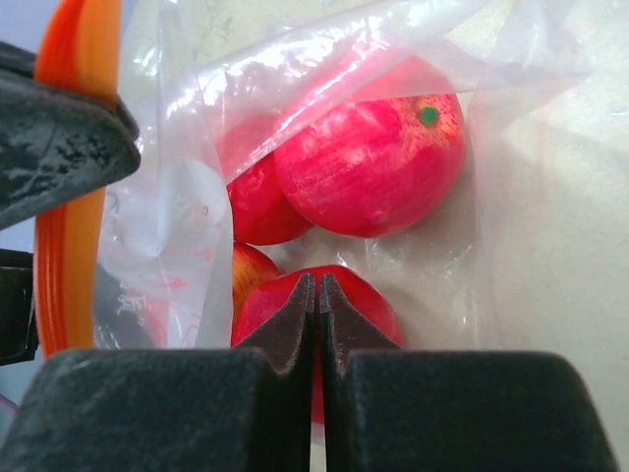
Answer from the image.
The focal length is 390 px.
Input: Lateral offset direction of the round red apple located at (366, 171) relative to the TCP: left or right?
Output: right
Input: Please report the distance between the lens and the round red apple located at (366, 171).
Output: 14.8 cm
